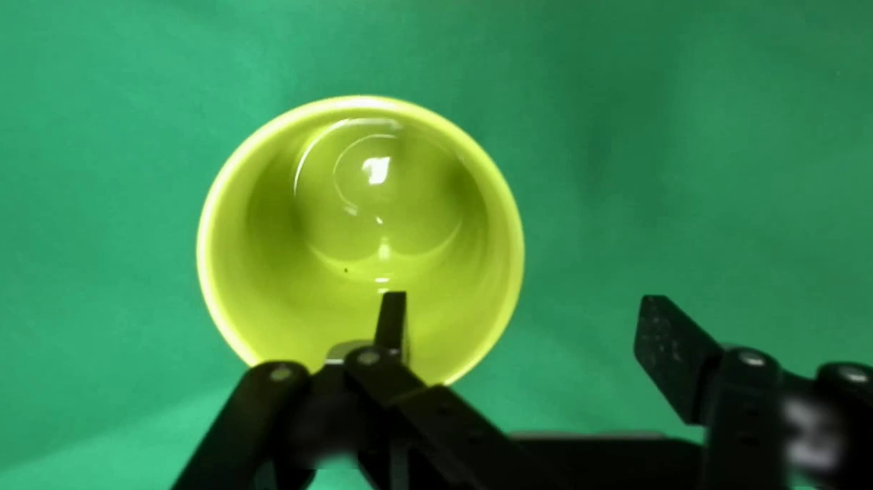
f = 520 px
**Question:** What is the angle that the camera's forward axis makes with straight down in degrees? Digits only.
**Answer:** 15

